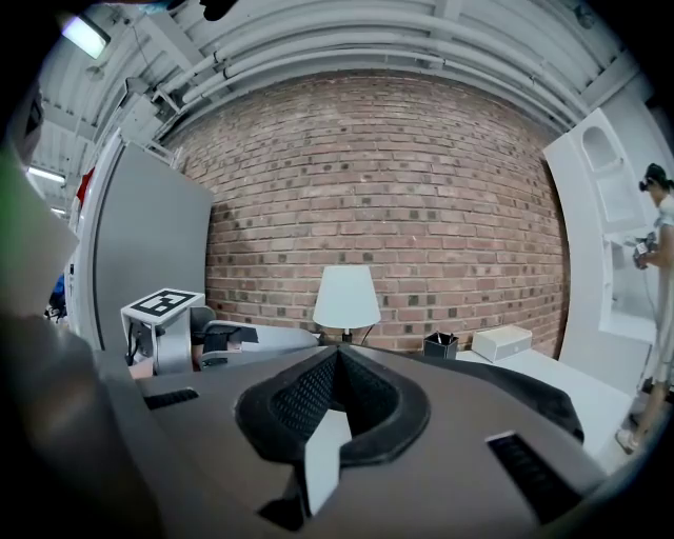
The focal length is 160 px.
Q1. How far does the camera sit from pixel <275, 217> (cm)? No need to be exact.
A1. 70 cm.

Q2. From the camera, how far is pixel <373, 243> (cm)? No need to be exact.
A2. 64 cm.

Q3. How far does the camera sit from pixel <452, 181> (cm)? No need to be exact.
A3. 60 cm.

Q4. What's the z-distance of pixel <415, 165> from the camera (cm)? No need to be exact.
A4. 63 cm.

